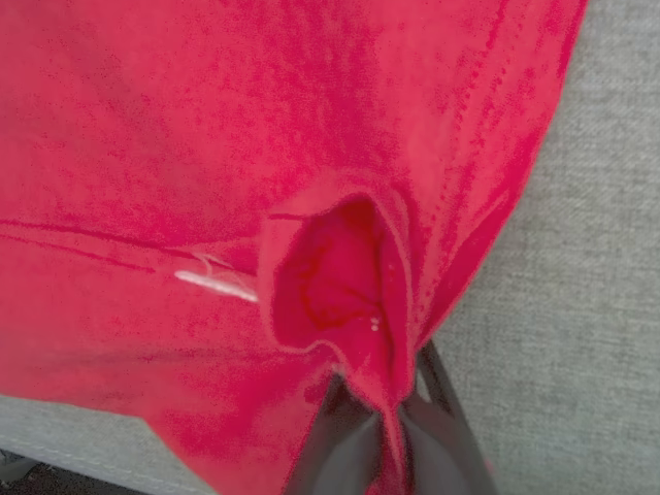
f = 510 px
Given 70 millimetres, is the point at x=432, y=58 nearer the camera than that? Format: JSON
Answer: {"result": false}
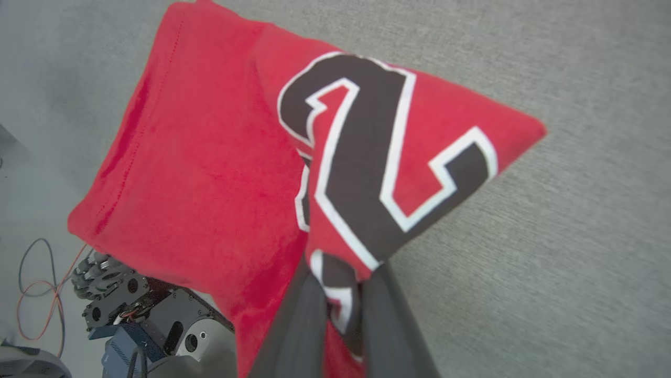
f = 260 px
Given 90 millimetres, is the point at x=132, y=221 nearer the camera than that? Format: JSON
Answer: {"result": false}
